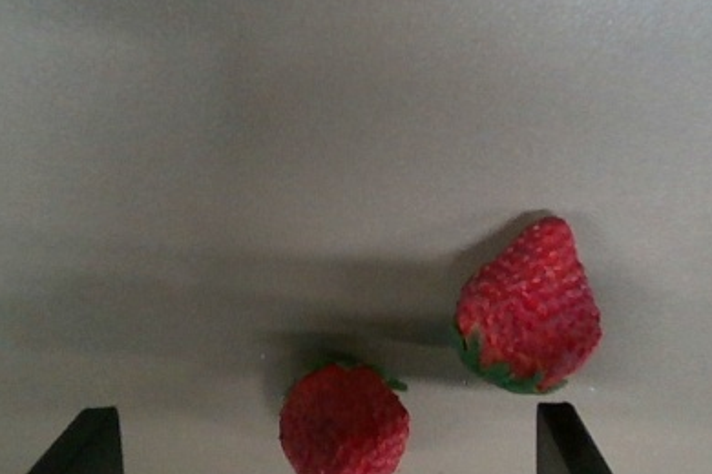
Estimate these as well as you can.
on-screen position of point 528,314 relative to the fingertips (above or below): above
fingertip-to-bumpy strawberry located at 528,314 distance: 5.4 cm
